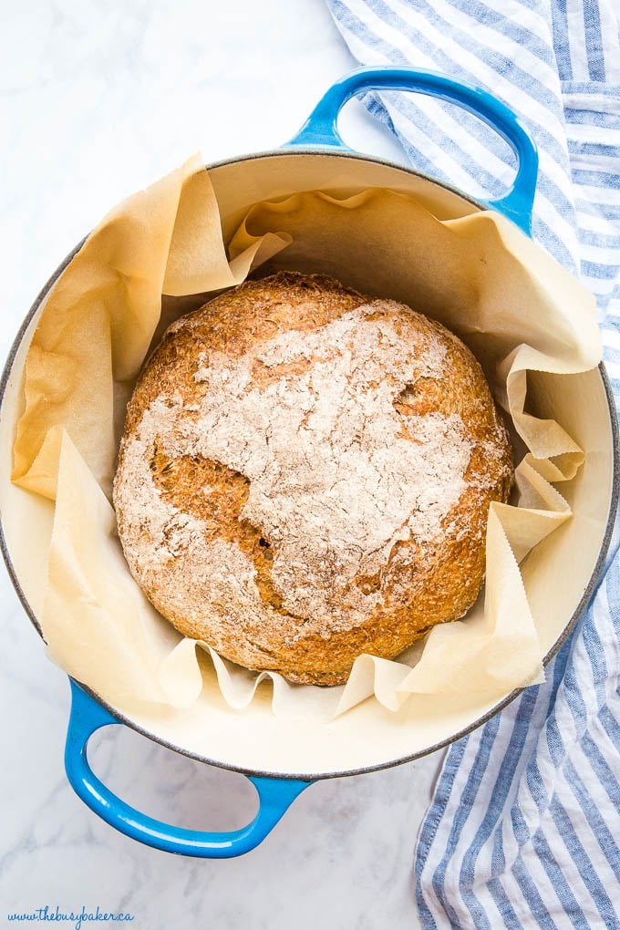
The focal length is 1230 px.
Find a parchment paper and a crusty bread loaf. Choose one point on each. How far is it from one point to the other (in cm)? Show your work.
Parchment paper: pixel (362, 259), depth ≈ 59.0 cm
Crusty bread loaf: pixel (310, 476), depth ≈ 54.8 cm
Difference across the image ≈ 10.7 cm
Depth difference = 59.0 − 54.8 = 4.2 cm
Straight-line distance = √(difference across the image² + depth difference²) = √(10.7² + 4.2²) = 11.5 cm
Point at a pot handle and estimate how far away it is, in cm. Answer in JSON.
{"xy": [444, 91], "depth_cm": 52.4}
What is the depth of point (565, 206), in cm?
61.0
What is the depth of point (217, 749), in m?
0.535
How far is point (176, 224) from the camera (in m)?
0.533
